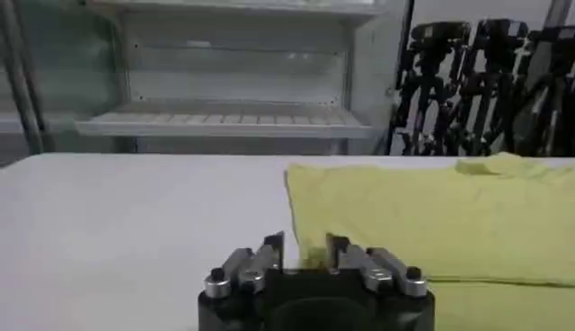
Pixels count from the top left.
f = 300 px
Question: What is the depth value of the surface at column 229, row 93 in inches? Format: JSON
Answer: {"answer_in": 47.8}

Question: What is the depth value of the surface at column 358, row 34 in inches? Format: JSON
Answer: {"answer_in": 43.4}

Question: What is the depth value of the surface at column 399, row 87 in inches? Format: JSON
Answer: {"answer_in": 31.3}

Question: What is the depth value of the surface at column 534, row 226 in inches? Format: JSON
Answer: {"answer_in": 12.3}

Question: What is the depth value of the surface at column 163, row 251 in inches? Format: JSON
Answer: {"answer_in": 10.0}

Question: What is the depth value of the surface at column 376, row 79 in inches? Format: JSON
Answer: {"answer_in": 36.0}

